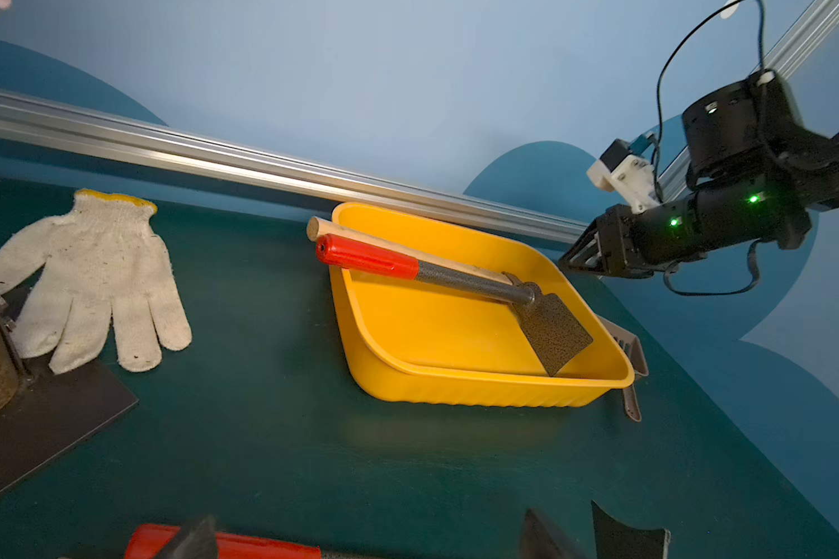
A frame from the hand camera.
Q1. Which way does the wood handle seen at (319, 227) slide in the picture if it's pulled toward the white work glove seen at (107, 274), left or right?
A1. left

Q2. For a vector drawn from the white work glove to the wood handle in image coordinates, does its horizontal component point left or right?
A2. right

